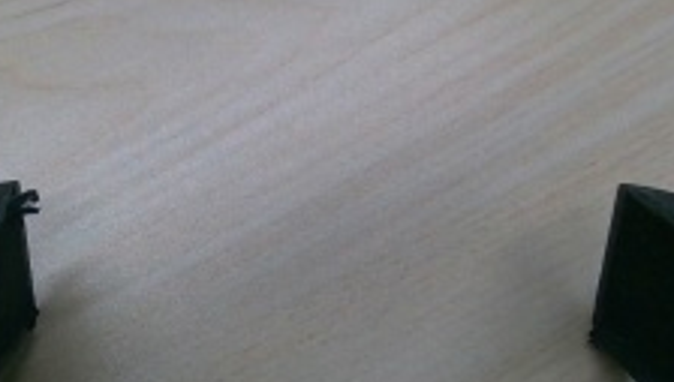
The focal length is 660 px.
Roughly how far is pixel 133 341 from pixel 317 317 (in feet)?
0.097

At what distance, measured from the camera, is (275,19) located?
0.131 meters

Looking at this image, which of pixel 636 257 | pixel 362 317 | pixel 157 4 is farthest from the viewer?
pixel 157 4

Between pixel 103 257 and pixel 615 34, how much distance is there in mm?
109

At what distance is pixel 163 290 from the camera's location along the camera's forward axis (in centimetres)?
10.4

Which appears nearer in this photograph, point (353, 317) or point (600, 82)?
point (353, 317)

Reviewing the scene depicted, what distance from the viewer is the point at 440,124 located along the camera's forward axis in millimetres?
125

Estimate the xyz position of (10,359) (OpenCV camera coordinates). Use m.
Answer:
(-0.051, 0.026, 0.096)

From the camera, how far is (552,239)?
117mm

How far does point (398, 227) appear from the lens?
0.115 m

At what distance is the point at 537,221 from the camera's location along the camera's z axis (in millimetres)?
118

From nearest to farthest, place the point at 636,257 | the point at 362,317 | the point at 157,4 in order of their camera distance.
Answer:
the point at 636,257
the point at 362,317
the point at 157,4

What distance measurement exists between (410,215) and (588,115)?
4.1 centimetres

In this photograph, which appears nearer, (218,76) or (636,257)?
(636,257)

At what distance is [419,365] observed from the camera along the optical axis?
105mm

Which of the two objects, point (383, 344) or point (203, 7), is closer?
point (383, 344)

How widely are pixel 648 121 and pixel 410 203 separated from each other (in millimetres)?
50

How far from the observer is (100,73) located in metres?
0.121

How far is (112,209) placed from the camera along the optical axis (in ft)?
0.359

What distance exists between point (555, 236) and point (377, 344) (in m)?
0.037

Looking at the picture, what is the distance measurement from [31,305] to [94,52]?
5.2 cm

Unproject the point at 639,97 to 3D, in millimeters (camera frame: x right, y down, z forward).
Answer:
(57, -18, 133)

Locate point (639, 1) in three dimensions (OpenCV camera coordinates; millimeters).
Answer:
(62, -39, 144)
